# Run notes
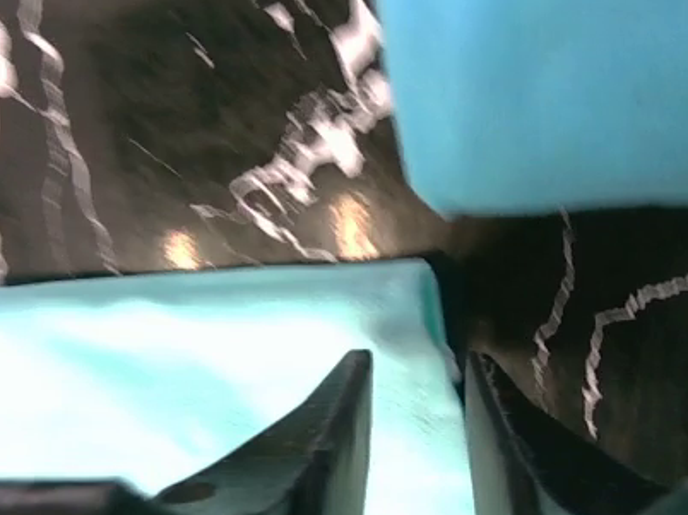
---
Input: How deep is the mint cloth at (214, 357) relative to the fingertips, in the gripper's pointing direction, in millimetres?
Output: 19
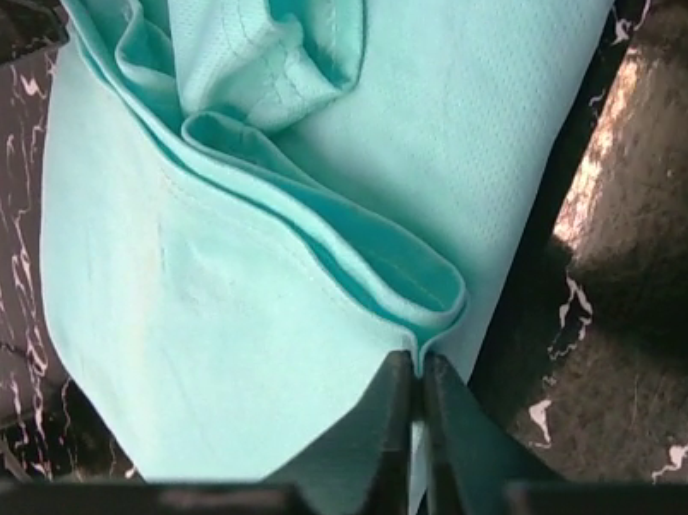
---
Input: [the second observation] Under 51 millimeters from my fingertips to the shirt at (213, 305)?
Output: No.
